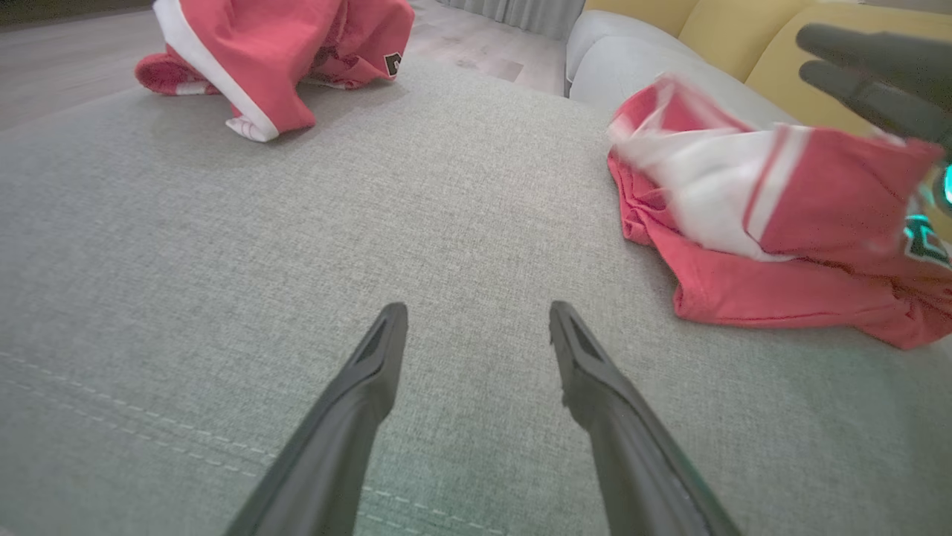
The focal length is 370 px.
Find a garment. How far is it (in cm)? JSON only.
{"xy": [246, 45], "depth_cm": 17.5}
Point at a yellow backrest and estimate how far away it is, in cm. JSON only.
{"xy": [775, 80], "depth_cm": 116.7}
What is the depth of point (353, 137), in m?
0.228
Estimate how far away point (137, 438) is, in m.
0.104
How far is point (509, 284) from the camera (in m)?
0.174
